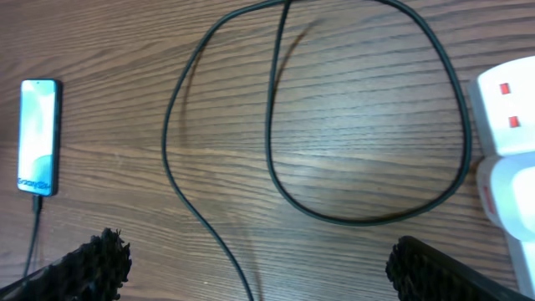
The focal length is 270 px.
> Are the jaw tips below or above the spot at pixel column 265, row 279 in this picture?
Above.
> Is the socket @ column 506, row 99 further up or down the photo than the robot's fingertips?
Up.
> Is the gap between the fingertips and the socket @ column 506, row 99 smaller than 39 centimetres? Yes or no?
Yes.
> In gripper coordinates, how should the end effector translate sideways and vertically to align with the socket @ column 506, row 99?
Right 15.6 centimetres / up 2.8 centimetres.
